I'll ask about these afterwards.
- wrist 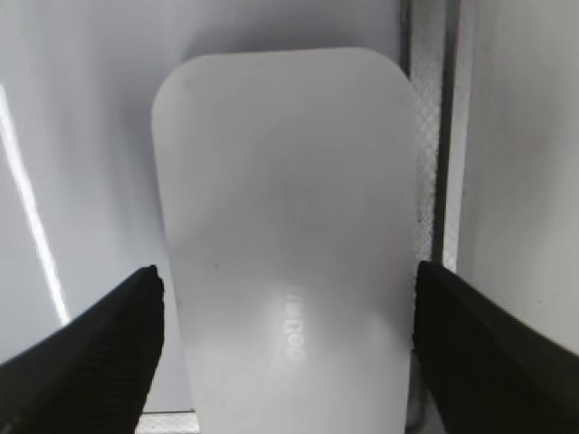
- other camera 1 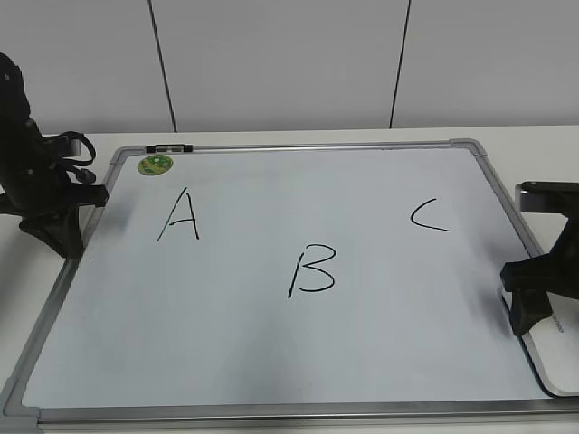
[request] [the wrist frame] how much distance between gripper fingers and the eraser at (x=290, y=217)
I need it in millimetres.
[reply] 23 millimeters
